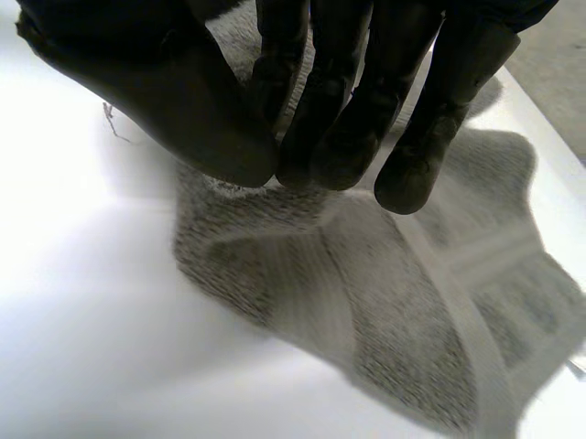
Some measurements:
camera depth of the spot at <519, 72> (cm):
70.8
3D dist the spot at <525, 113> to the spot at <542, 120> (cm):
5.5
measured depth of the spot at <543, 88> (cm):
67.2
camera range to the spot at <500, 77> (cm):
67.5
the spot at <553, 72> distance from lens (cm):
66.0
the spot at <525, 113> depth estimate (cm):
62.2
